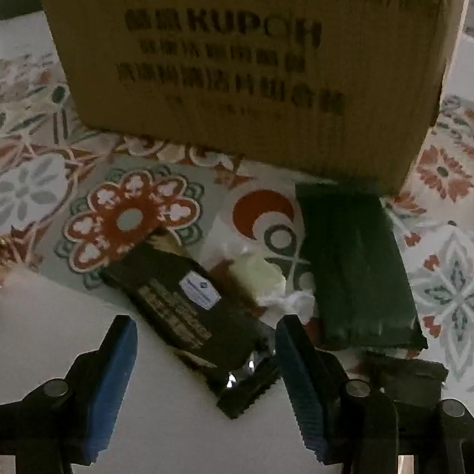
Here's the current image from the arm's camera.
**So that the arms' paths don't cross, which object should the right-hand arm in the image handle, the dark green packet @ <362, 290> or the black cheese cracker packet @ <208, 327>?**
The dark green packet

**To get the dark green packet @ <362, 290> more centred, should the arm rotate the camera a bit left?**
No

